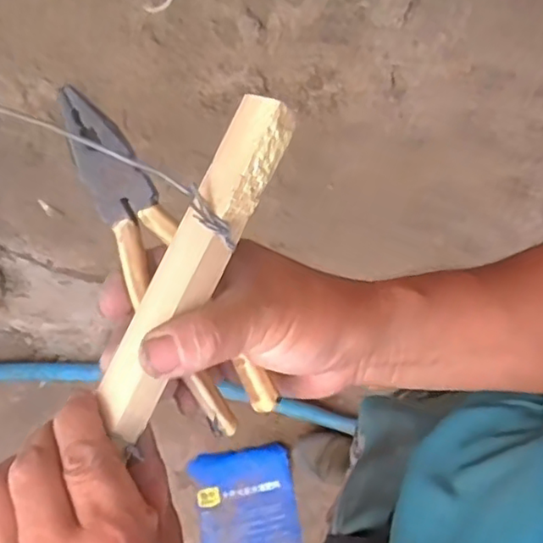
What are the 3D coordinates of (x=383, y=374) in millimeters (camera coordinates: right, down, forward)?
(60, 56, 333)

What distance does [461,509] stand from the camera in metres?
0.366

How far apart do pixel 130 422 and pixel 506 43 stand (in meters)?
0.797

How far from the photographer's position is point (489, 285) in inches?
13.42

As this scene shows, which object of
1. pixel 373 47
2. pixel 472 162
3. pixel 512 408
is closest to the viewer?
pixel 512 408

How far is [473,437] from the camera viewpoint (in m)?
0.402

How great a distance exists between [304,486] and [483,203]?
721 mm

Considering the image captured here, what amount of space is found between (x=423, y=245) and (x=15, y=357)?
3.249 feet

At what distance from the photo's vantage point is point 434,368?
34.3 cm

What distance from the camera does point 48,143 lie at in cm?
107.5

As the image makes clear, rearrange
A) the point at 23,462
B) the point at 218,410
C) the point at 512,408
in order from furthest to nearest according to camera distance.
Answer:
the point at 512,408
the point at 218,410
the point at 23,462

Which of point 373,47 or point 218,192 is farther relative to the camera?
point 373,47

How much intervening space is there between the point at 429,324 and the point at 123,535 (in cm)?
18.4

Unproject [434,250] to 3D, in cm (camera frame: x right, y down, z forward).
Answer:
(29.4, -3.7, 112.6)

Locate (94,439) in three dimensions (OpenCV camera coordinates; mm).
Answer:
(-78, 74, 267)

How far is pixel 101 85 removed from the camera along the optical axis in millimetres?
994

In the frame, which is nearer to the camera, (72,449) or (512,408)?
(72,449)

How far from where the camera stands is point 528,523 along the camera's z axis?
1.045 ft

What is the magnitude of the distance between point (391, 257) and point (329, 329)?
0.875 m

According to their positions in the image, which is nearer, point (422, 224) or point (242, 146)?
point (242, 146)

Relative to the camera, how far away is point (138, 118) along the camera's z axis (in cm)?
102.6

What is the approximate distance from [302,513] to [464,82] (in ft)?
3.075

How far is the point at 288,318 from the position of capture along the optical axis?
0.289 meters
